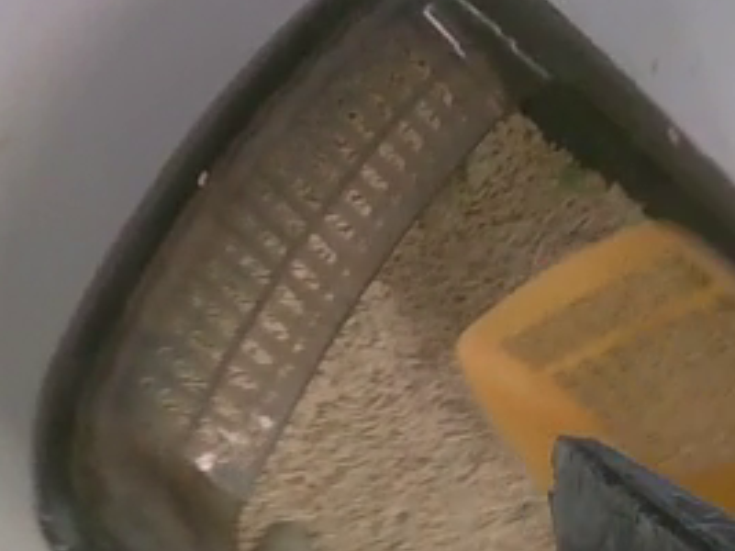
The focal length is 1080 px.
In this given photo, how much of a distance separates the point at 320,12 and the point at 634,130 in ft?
0.399

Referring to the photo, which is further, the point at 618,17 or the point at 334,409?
the point at 618,17

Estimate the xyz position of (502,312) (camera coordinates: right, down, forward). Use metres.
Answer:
(0.044, 0.013, 0.367)

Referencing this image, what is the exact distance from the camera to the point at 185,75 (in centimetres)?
40.0

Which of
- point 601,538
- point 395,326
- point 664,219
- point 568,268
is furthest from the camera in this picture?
point 664,219

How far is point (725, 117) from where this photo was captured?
0.530 m

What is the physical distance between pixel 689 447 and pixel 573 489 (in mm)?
236

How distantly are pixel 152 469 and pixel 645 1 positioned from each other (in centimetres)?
32.8

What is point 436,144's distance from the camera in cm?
37.0

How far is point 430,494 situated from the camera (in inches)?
16.47

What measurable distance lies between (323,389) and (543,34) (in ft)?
0.482

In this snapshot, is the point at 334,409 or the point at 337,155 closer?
the point at 337,155

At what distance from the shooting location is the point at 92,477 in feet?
1.001

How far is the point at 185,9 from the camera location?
0.401 meters

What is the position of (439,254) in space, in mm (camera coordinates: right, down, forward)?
(27, -8, 429)

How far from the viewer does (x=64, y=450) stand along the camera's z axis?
0.306 metres

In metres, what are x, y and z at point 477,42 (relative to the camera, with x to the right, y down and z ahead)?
(0.036, -0.079, 0.375)

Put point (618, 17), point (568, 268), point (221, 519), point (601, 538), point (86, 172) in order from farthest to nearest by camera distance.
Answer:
1. point (618, 17)
2. point (86, 172)
3. point (568, 268)
4. point (221, 519)
5. point (601, 538)

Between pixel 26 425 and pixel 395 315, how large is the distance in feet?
0.472

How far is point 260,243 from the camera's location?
1.106 ft

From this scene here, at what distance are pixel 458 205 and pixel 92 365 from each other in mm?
179

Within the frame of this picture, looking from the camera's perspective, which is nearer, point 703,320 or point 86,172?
point 703,320

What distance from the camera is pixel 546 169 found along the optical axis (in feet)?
1.484
